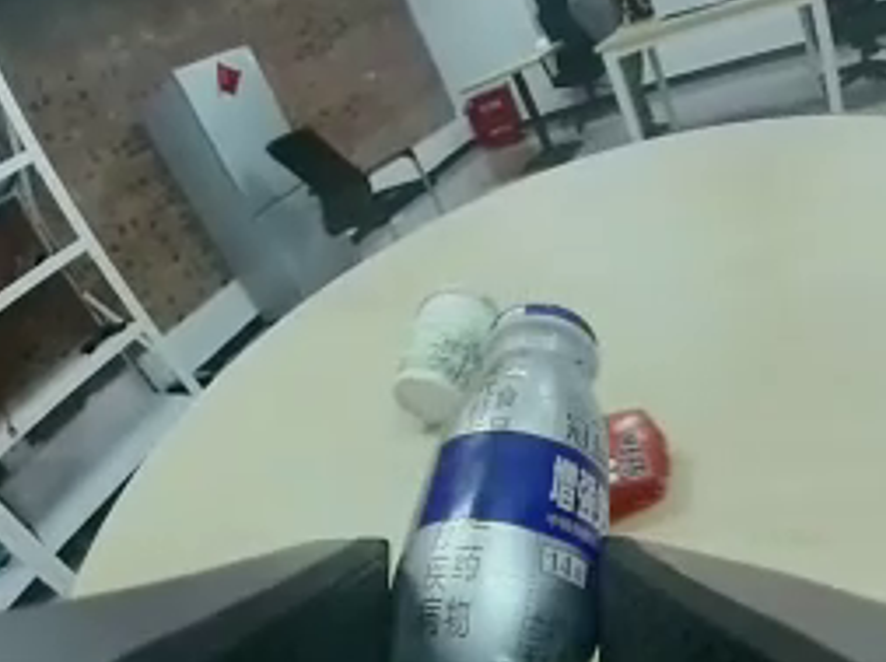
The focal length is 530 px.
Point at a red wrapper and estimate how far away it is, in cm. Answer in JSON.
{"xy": [632, 457], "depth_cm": 27.2}
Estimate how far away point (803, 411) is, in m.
0.278
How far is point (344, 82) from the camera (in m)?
4.188
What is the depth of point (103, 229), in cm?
255.6
